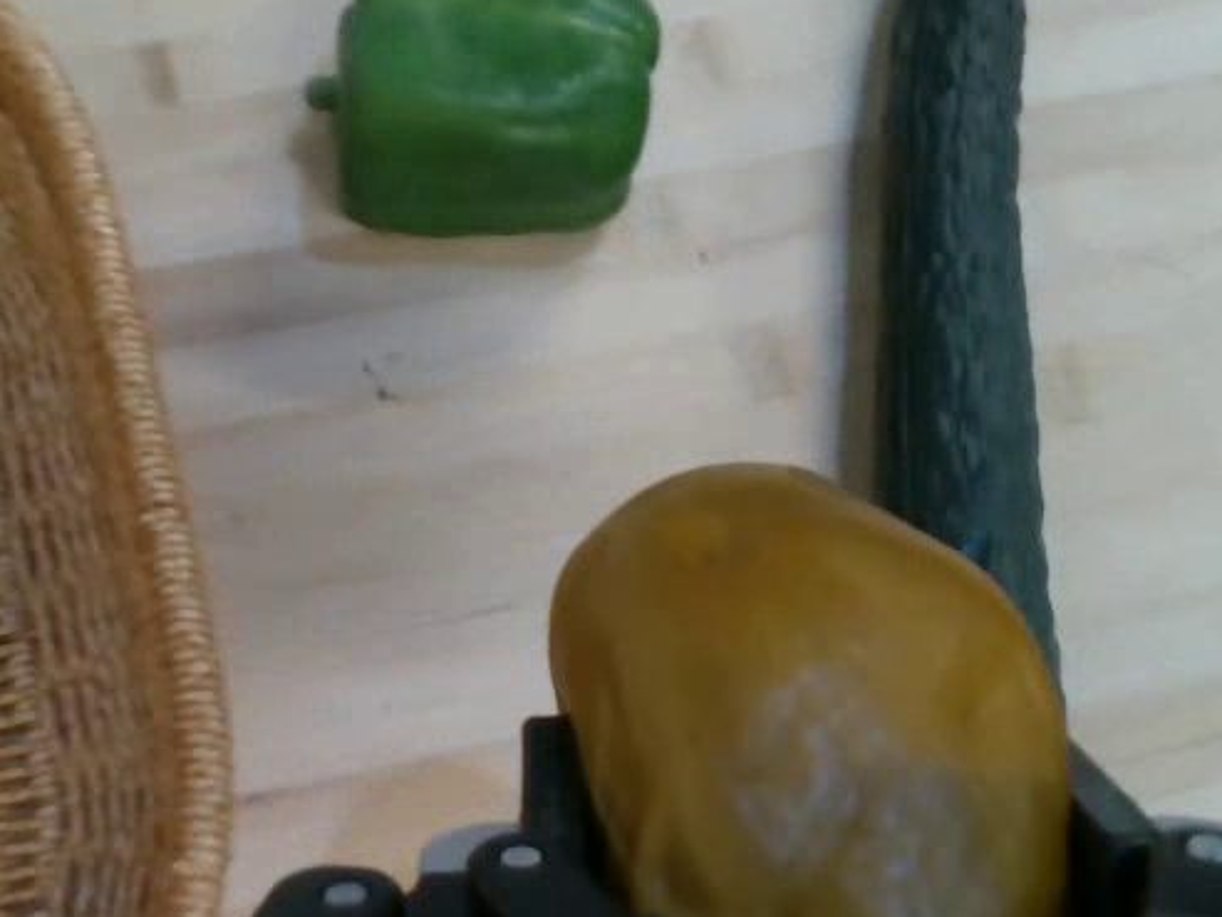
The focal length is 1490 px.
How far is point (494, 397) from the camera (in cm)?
39.6
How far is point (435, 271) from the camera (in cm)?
40.7
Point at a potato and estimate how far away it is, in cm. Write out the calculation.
Location: (811, 744)
Edges: (578, 754), (1066, 735)
Apparent size = √((1066 − 578)² + (754 − 735)²) = 488 px
Actual size ≈ 5.0 cm
Depth = focal length × actual size ÷ apparent size = 1490 × 5.0 ÷ 488 = 15.3 cm
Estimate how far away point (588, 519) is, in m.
0.385
